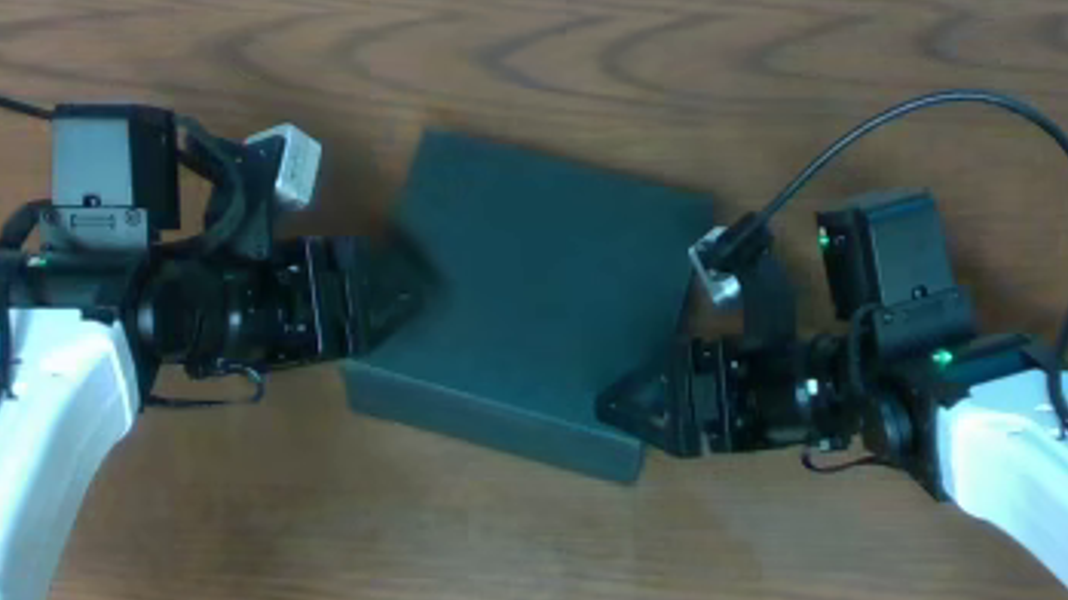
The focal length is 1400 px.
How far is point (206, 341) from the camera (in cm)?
71.2
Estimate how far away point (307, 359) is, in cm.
73.8
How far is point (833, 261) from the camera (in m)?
0.72
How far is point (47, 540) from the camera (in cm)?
52.2
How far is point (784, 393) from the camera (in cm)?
75.3
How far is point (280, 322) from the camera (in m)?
0.74
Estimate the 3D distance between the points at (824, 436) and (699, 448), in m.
0.07
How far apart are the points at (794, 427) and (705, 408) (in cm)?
4.9
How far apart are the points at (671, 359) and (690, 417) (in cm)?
3.4
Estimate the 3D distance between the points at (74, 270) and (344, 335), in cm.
17.3
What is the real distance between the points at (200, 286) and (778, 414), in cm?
31.1
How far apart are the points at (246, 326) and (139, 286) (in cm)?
11.8
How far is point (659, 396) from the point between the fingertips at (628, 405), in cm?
2.9
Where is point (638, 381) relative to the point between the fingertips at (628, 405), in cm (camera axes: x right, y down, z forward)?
0.3, -1.3, -5.2
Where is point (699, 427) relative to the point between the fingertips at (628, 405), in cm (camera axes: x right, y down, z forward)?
3.6, 1.4, -7.2
